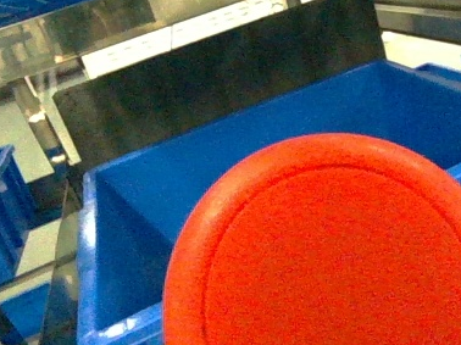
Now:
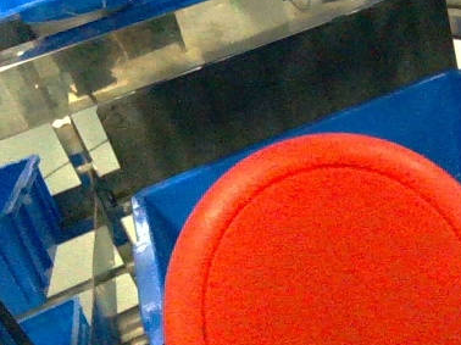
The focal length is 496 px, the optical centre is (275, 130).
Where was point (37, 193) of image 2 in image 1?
[10, 178]
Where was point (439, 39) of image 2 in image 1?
[368, 33]
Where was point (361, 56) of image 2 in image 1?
[295, 47]
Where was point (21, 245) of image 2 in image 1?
out of view
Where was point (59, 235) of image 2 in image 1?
[33, 219]
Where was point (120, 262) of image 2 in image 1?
hidden
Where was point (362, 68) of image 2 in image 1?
[296, 58]
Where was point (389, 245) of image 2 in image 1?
on the gripper
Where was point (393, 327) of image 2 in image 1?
on the gripper
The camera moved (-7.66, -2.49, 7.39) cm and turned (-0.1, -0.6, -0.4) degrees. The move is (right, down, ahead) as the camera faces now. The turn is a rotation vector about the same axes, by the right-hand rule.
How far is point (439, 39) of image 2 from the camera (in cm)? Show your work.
In image 1: (368, 33)
Lens distortion: small
Corrected for the turn = (368, 33) rotated by (0.1, 0.6, 0.4) degrees = (374, 33)
Shift in x = 374 − 439 = -65 px
Pixels from centre = 374 − 275 = 99 px
Depth = (focal length × move right − pixels from centre × move ahead) ÷ shift = (496 × (-7.66) − 99 × 7.39) ÷ (-65) = (-3799.36 − 731.61) ÷ (-65) = -4530.97 ÷ (-65) = 69.7 cm
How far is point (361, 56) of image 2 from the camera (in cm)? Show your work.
In image 1: (295, 47)
Lens distortion: small
Corrected for the turn = (295, 47) rotated by (0.1, 0.6, 0.4) degrees = (301, 46)
Shift in x = 301 − 361 = -60 px
Pixels from centre = 301 − 275 = 26 px
Depth = (focal length × move right − pixels from centre × move ahead) ÷ shift = (496 × (-7.66) − 26 × 7.39) ÷ (-60) = (-3799.36 − 192.14) ÷ (-60) = -3991.5 ÷ (-60) = 66.5 cm
